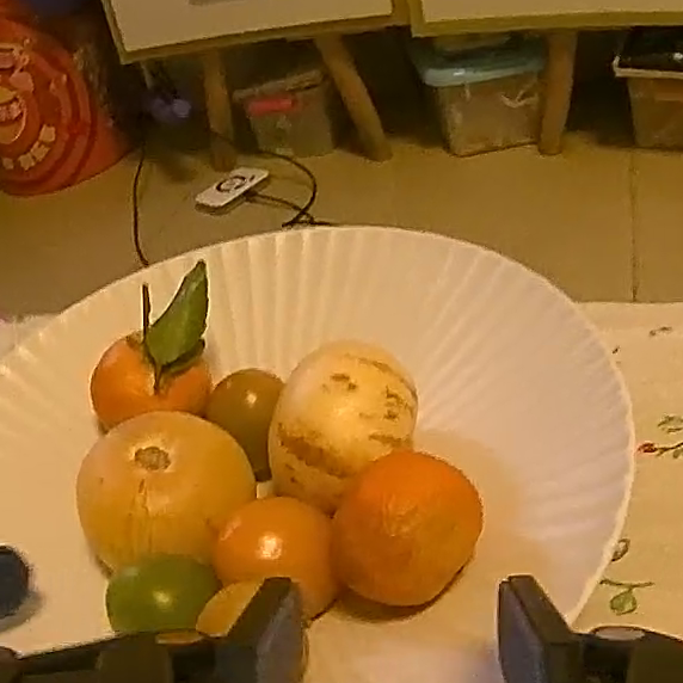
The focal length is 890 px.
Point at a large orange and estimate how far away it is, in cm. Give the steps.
Location: (408, 521)
Edges: (371, 600), (441, 460)
Size in the image = √((441 − 371)² + (600 − 460)²) = 157 px
Physical size ≈ 3.7 cm
Depth = focal length × physical size ÷ size in the image = 890 × 3.7 ÷ 157 = 21.0 cm
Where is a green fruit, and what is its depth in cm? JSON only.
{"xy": [164, 591], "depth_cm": 20.7}
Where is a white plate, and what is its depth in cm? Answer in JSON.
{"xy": [522, 392], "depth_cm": 25.2}
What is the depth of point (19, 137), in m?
1.220
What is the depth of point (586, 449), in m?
0.223
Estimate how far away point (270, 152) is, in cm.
118.9
